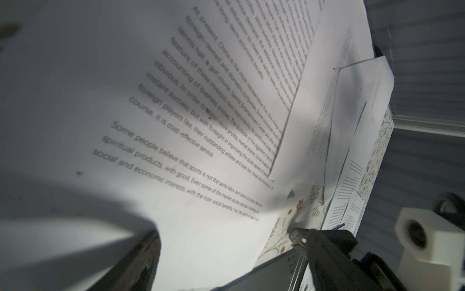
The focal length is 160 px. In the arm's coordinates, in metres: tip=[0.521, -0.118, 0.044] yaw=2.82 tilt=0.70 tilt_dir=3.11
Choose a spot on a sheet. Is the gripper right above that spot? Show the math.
Sheet: pixel (149, 92)
Spot straight below the gripper: (205, 213)
Gap right in the picture ≈ -0.027 m
Gap up in the picture ≈ 0.076 m
Picture right, in the arm's axes = (cos(yaw), sin(yaw)) = (cos(2.82), sin(2.82)) = (-0.949, 0.316)
Picture up, in the arm's axes = (-sin(yaw), cos(yaw)) = (-0.316, -0.949)
Move = gap right × picture right + gap up × picture up = -0.027 × (-0.949, 0.316) + 0.076 × (-0.316, -0.949) = (0.002, -0.081) m
Goal = tip + move = (0.521, -0.118) + (0.002, -0.081) = (0.523, -0.199) m
Distance to move = √(0.002² + (-0.081)²) = 0.081 m
Lined up (within 0.02 m)? 0.081 ≥ 0.02, so no
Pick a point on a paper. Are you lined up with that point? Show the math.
Paper: pixel (341, 46)
Spot straight below the gripper: (205, 213)
Gap right in the picture ≈ 0.181 m
Gap up in the picture ≈ 0.125 m
Picture right, in the arm's axes = (cos(yaw), sin(yaw)) = (cos(2.82), sin(2.82)) = (-0.949, 0.316)
Picture up, in the arm's axes = (-sin(yaw), cos(yaw)) = (-0.316, -0.949)
Move = gap right × picture right + gap up × picture up = 0.181 × (-0.949, 0.316) + 0.125 × (-0.316, -0.949) = (-0.211, -0.061) m
Goal = tip + move = (0.521, -0.118) + (-0.211, -0.061) = (0.310, -0.179) m
Distance to move = √((-0.211)² + (-0.061)²) = 0.220 m
Lined up (within 0.02 m)? 0.220 ≥ 0.02, so no
